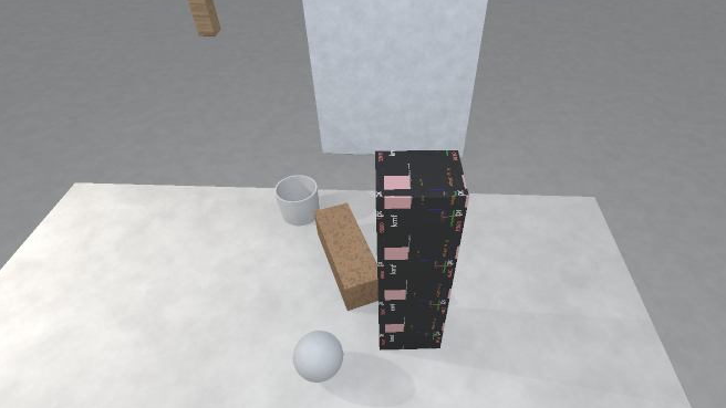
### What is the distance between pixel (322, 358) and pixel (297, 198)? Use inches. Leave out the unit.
11

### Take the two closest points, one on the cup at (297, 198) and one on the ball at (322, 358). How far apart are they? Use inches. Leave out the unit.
7

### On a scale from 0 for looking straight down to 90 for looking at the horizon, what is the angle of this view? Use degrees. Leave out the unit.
47

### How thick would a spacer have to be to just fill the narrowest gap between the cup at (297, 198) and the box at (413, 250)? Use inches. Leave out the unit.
7

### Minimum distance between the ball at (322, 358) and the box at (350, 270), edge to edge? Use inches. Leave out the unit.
2

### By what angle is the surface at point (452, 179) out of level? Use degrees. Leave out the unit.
0

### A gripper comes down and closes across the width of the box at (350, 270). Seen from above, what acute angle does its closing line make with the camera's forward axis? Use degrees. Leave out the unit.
71

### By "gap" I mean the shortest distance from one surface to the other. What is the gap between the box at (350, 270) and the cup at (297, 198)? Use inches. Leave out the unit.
1

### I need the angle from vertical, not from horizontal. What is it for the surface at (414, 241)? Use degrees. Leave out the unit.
0

